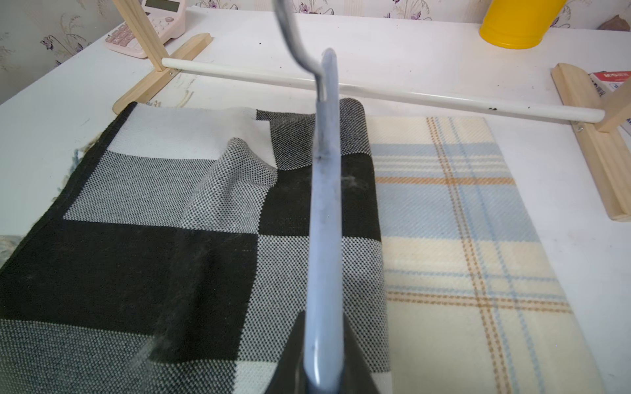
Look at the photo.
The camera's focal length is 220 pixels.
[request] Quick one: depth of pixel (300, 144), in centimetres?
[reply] 21.7 cm
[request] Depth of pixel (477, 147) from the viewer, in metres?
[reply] 0.245 m
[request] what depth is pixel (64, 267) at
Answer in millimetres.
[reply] 177 mm
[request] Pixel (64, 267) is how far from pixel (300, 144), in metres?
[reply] 0.215 m
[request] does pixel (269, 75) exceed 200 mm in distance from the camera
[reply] Yes
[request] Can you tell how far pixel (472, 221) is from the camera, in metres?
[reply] 0.198 m
